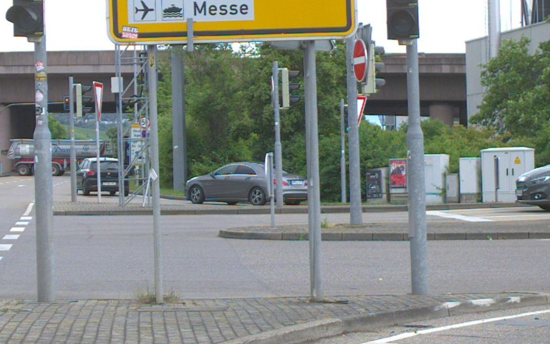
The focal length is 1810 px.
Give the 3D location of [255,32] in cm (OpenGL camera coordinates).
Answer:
(-17, 125, -1636)

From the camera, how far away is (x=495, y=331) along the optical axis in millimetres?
14751

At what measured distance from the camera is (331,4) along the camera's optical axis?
644 inches

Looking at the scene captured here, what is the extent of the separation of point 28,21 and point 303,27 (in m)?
2.47

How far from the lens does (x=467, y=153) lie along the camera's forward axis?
5810cm

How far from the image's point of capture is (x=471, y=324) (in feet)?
50.4

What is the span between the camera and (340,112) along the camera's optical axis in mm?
63462

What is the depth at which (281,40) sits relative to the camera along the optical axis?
1634 cm

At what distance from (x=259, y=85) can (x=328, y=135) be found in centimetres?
430

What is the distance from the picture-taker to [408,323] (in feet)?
48.7

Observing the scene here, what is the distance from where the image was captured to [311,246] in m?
27.6

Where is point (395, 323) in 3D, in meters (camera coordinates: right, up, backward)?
(0.98, -1.22, -14.77)

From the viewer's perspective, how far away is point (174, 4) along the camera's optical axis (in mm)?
16246

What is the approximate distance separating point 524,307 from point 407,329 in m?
2.33

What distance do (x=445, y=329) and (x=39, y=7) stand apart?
15.2 ft

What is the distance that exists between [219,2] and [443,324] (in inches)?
138

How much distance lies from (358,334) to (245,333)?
0.97 metres

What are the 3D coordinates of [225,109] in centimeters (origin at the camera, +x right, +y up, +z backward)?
(-196, 243, -7145)
